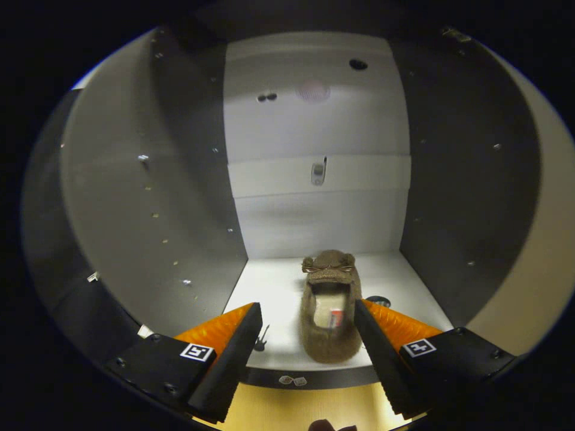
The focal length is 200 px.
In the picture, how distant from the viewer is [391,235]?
369mm

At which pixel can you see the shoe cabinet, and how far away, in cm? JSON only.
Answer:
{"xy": [315, 203], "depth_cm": 36.1}

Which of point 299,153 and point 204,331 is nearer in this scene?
point 204,331

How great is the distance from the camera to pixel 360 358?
0.150 meters

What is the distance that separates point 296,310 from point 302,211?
0.676 ft

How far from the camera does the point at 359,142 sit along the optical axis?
0.302 m

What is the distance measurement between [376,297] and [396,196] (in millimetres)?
216

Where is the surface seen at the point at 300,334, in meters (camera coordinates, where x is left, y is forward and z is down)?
(-0.012, 0.205, 0.172)

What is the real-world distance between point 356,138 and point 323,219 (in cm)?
18.4

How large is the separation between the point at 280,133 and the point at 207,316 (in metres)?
0.349

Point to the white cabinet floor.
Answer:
(279, 287)

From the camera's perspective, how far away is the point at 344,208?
35.8 cm

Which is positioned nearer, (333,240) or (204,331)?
(204,331)

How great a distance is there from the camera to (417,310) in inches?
8.08

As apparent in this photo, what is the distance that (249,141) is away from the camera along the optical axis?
0.325m

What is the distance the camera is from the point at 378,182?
1.072 ft

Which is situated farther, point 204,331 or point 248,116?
point 248,116

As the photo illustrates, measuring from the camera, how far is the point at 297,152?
1.067 ft

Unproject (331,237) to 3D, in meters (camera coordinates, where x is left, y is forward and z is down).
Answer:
(-0.088, 0.387, 0.051)
